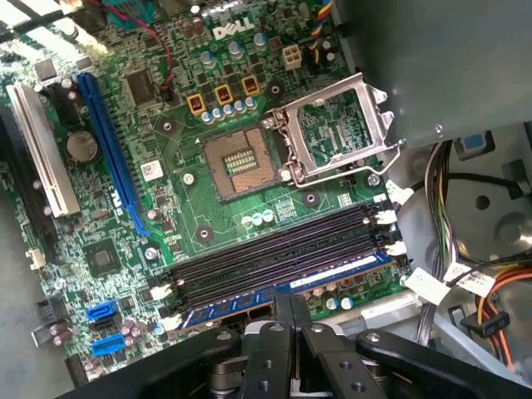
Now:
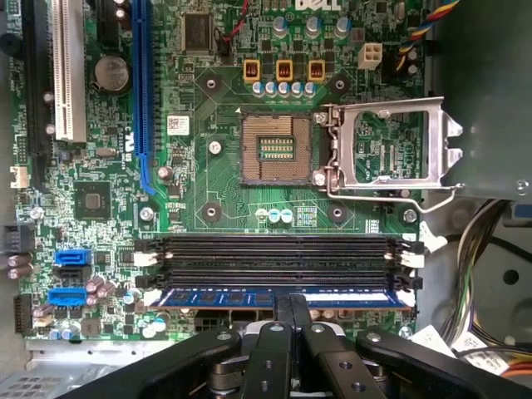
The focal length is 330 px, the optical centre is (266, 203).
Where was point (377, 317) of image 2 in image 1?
[376, 275]
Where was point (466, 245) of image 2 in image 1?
[431, 188]
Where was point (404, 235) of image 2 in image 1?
[375, 198]
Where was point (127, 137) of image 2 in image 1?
[113, 195]
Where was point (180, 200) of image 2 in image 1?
[175, 232]
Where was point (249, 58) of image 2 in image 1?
[191, 94]
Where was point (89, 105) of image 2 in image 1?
[72, 179]
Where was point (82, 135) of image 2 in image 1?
[75, 206]
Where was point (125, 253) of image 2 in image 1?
[144, 292]
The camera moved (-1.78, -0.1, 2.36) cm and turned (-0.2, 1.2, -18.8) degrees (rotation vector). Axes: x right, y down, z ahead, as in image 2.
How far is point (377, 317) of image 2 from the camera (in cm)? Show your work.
In image 1: (376, 275)
Lens distortion: small
Without the rotation = (376, 275) rotated by (0.2, -1.2, 18.8) degrees = (340, 304)
Parallax in x = 340 - 377 = -37 px
Pixels from centre = 340 - 266 = 74 px
Depth = (focal length * move right - pixels from centre * move ahead) / parallax = (330 * (-1.78) - 74 * 2.36) / (-37) = (-587.4 - 174.64) / (-37) = -762.04 / (-37) = 20.6 cm
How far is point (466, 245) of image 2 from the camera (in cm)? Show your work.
In image 1: (431, 188)
Lens distortion: small
Without the rotation = (431, 188) rotated by (0.2, -1.2, 18.8) degrees = (419, 239)
Parallax in x = 419 - 466 = -47 px
Pixels from centre = 419 - 266 = 153 px
Depth = (focal length * move right - pixels from centre * move ahead) / parallax = (330 * (-1.78) - 153 * 2.36) / (-47) = (-587.4 - 361.08) / (-47) = -948.48 / (-47) = 20.2 cm
